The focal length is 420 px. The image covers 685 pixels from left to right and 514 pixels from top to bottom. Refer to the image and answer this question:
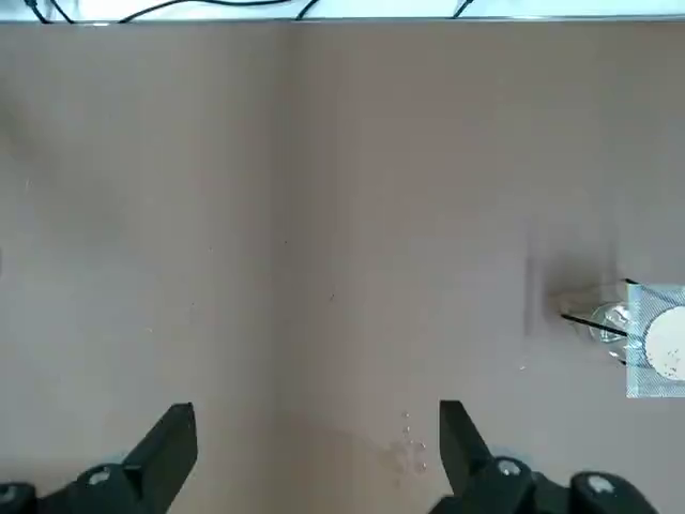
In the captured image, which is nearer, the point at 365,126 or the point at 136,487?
the point at 136,487

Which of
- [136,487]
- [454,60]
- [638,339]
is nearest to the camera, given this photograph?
[136,487]

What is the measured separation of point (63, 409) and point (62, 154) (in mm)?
360

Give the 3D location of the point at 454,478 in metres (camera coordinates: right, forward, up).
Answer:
(0.032, 0.120, -0.064)

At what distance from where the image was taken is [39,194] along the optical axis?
0.572 meters

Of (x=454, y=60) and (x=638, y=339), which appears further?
(x=454, y=60)

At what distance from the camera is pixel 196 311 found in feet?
1.903

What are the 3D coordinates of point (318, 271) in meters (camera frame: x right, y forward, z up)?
(-0.036, 0.579, -0.018)

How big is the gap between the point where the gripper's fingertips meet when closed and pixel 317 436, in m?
0.477

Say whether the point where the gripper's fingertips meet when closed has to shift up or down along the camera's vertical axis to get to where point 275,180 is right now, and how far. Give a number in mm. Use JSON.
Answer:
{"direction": "up", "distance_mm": 163}

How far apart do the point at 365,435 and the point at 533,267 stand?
1.102 ft

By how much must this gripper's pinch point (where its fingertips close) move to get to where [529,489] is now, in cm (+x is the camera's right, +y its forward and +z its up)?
(4.9, -6.7, 0.5)

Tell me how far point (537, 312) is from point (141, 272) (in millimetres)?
559

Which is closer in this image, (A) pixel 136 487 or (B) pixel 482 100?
(A) pixel 136 487

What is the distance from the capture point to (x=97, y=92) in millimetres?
567

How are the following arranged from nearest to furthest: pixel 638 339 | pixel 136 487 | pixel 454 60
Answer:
pixel 136 487 < pixel 638 339 < pixel 454 60

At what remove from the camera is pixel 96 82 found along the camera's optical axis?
1.857 ft

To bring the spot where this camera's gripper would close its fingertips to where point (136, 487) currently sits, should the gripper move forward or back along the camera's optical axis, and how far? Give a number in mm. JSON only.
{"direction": "back", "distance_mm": 53}

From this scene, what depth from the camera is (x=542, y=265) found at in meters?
0.579

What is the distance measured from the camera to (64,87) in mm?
566

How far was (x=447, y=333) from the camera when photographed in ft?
1.911

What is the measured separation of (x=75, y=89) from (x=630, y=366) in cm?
79.1

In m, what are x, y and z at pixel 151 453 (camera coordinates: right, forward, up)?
(-0.051, 0.108, -0.051)

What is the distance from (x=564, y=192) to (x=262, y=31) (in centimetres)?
47.3

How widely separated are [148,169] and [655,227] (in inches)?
28.07

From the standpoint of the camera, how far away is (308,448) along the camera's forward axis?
0.589 metres

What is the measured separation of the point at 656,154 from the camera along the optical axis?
572 mm
